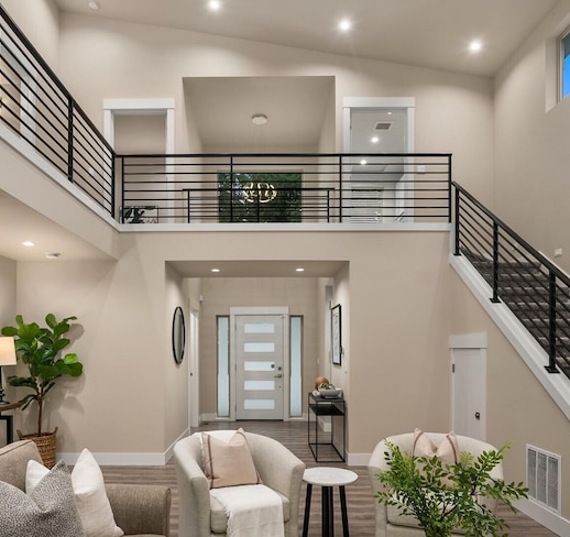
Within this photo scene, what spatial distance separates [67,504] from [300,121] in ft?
25.6

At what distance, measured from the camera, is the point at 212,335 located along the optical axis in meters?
9.78

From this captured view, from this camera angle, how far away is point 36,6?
21.4ft

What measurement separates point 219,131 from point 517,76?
190 inches

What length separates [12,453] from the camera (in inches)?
100

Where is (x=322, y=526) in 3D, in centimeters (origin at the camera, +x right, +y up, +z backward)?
(25, -171, -370)

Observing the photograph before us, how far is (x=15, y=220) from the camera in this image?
13.9 ft

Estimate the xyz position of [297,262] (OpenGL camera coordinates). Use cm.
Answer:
(14, 7, -651)

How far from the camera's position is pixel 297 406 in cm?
978

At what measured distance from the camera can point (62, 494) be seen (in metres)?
2.33

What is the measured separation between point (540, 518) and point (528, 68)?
494cm

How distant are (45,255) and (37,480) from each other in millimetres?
3902

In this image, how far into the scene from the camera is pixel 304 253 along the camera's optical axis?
6416 mm

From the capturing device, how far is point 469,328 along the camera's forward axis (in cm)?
576

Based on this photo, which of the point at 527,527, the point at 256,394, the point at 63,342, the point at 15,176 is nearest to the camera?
the point at 15,176

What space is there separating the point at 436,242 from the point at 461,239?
843mm

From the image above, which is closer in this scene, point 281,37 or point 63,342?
point 63,342

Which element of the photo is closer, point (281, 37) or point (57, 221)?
point (57, 221)

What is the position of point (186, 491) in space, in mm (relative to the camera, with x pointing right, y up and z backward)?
(-594, -1343, -3332)

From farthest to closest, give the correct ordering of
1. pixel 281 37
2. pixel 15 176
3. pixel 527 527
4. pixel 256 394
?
pixel 256 394
pixel 281 37
pixel 527 527
pixel 15 176

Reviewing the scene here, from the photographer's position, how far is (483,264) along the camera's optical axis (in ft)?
20.8

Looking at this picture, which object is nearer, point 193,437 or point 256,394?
point 193,437

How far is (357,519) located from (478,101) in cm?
573
